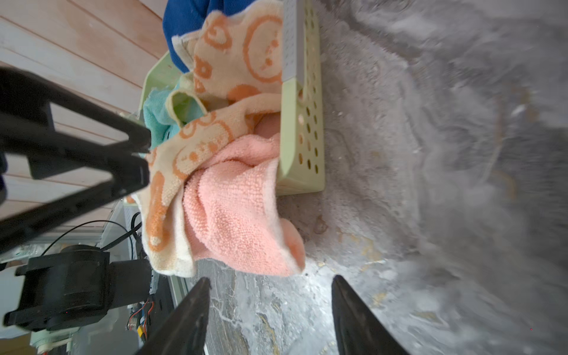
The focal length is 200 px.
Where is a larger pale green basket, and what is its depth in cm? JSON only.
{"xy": [296, 164], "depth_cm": 12.3}
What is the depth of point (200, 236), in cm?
13.9
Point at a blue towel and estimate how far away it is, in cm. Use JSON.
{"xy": [186, 14], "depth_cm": 21.9}
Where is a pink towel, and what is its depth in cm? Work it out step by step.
Position in the image: (237, 232)
Endpoints: (224, 147), (251, 272)
Size in pixels = sqrt((251 - 224)**2 + (272 - 147)**2) = 128 px
True size ~ 9.5 cm
Distance from the camera = focal length * true size / size in pixels = 200 * 9.5 / 128 = 14.8 cm
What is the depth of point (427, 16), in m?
0.161
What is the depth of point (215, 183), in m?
0.128
